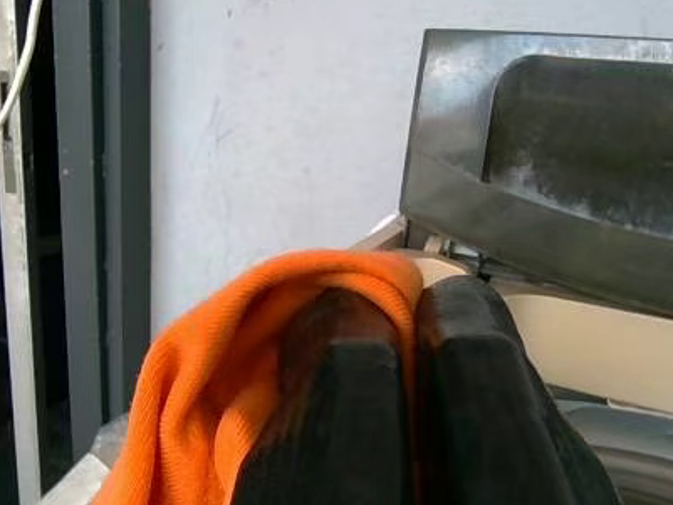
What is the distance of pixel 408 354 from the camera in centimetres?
7.9

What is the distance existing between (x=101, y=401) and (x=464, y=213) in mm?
506

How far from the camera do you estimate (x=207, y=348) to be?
83mm

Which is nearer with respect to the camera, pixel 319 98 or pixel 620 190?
pixel 620 190

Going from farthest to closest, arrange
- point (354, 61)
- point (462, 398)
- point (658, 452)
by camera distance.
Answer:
point (354, 61)
point (658, 452)
point (462, 398)

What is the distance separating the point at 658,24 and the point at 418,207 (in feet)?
0.791

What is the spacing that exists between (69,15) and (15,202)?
351 mm

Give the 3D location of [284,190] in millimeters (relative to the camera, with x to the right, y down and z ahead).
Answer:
(-54, -65, 717)

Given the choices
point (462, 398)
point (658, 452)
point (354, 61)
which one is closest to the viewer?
point (462, 398)

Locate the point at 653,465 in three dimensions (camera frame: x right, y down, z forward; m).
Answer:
(0.201, 0.135, 0.426)

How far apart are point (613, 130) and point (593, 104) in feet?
0.071

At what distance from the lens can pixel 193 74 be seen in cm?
71.5

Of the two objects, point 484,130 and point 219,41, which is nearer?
point 484,130

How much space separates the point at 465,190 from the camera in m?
0.482

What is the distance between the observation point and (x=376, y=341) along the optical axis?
0.074 metres

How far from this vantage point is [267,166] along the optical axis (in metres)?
0.717

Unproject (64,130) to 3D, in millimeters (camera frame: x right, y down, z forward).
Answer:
(-276, -125, 696)

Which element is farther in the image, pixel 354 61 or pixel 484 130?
pixel 354 61

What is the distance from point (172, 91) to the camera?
726 millimetres

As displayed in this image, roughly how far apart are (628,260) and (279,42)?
1.325ft

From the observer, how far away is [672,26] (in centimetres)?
52.3

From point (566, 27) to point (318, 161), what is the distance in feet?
0.868

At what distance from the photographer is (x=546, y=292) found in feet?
1.500
